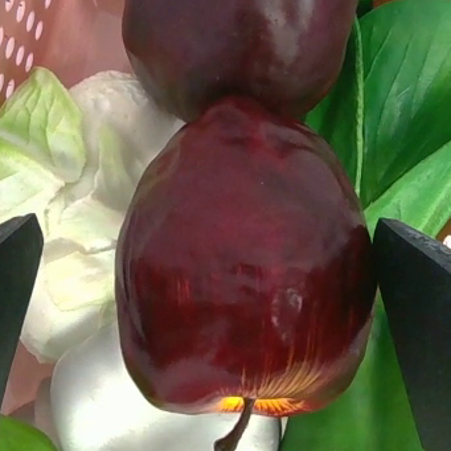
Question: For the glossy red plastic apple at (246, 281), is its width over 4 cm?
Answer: yes

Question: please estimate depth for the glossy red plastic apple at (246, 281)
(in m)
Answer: approximately 0.118 m

